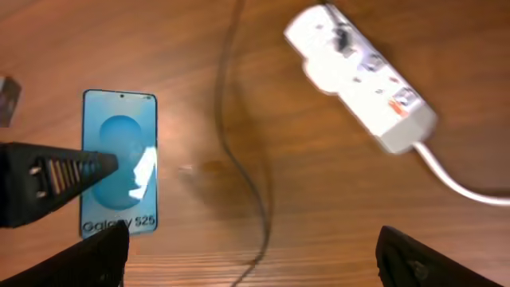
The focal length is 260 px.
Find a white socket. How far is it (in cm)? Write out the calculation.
Pixel: (358, 76)
Edge pixels: (297, 16), (469, 198)
Size in the image = √((469 - 297)² + (198 - 16)²) = 250 px
Physical size ≈ 29.6 cm
Distance = focal length · physical size / size in the image = 260 · 29.6 / 250 = 30.8 cm
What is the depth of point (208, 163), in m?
0.395
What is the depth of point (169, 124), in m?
0.414
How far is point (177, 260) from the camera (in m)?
0.411
